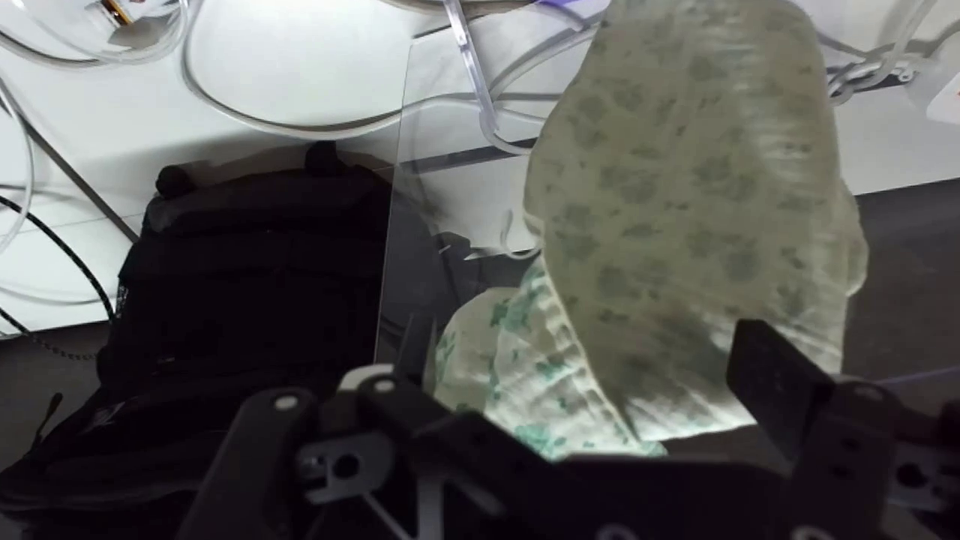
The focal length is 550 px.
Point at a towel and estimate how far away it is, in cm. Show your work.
Location: (690, 188)
Edges: (529, 162), (846, 315)
Size in pixels = √((846 - 529)² + (315 - 162)²) = 352 px
Actual size ≈ 12.5 cm
Depth = focal length × actual size / size in pixels = 550 × 12.5 / 352 = 19.5 cm
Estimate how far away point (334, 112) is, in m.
0.55
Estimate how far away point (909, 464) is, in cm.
11.3
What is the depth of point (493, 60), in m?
0.51
